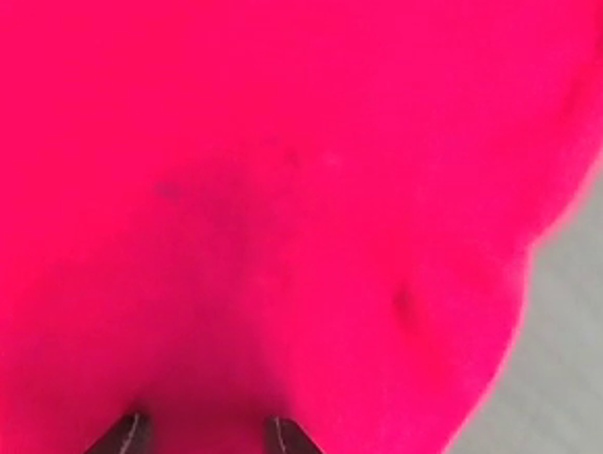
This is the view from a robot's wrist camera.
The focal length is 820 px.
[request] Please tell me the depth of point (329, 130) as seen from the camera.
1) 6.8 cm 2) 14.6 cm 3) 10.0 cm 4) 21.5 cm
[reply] 2) 14.6 cm
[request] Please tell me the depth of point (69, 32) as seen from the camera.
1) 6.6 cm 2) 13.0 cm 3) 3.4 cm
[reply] 2) 13.0 cm
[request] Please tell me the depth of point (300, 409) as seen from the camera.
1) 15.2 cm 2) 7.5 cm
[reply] 1) 15.2 cm
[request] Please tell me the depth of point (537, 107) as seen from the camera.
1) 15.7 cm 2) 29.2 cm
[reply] 1) 15.7 cm
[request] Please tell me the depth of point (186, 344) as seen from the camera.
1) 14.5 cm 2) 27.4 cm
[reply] 1) 14.5 cm
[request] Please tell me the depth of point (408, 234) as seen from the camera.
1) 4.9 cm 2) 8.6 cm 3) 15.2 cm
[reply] 3) 15.2 cm
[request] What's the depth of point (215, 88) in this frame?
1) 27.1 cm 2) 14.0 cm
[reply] 2) 14.0 cm
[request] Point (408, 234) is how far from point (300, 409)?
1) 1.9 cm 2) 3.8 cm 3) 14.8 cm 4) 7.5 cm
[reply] 2) 3.8 cm
